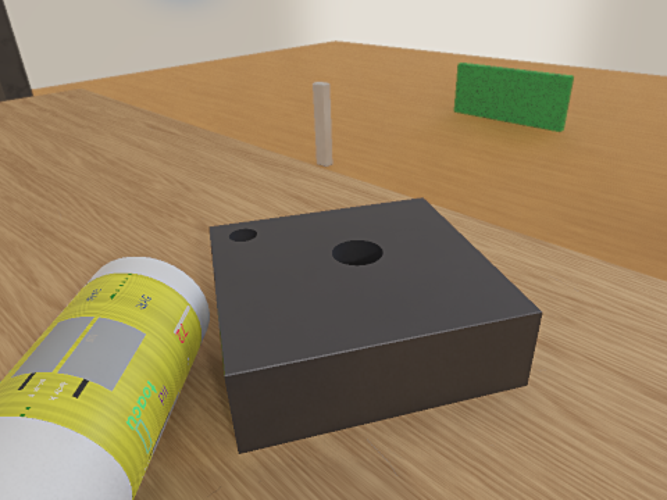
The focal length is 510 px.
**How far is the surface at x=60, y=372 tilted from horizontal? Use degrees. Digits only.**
9

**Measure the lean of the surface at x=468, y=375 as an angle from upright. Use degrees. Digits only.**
0

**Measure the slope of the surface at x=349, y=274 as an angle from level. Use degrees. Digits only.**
0

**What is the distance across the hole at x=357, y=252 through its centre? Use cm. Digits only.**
3

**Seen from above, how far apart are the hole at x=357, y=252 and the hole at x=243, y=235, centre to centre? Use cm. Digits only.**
7

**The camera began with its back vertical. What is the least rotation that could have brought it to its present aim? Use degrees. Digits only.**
29

